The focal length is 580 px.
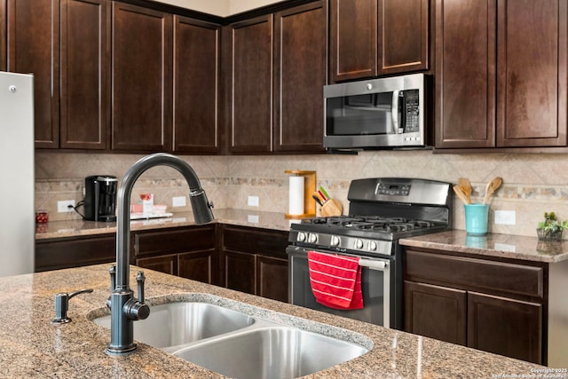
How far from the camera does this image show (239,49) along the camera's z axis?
4.47 m

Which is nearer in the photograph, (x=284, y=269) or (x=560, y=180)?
(x=560, y=180)

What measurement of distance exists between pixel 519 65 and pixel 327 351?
208 cm

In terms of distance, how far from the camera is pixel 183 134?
4336 millimetres

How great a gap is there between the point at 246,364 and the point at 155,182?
10.6 ft

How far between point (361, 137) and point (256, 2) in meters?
1.69

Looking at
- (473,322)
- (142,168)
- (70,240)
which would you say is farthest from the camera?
(70,240)

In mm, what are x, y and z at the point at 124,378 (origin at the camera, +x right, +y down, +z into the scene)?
(-305, 362, 1105)

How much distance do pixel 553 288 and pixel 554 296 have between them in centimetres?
4

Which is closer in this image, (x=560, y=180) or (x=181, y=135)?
(x=560, y=180)

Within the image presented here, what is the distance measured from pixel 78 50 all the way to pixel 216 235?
1.57 metres

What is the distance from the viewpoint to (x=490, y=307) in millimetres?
2736

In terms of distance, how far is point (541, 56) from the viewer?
2824mm

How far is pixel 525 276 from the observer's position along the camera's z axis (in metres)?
2.61

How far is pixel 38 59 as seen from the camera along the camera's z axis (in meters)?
3.54

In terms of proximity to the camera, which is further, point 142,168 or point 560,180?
point 560,180

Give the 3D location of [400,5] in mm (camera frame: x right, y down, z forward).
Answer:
(684, -1077, 3387)

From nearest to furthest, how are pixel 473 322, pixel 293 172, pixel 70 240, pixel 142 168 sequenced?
pixel 142 168
pixel 473 322
pixel 70 240
pixel 293 172

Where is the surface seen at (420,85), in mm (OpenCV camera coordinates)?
(765, -583, 3244)

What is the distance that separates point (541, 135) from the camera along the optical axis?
9.30ft

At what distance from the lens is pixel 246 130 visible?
4402 millimetres

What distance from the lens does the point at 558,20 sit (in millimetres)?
2766

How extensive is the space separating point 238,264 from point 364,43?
5.72ft
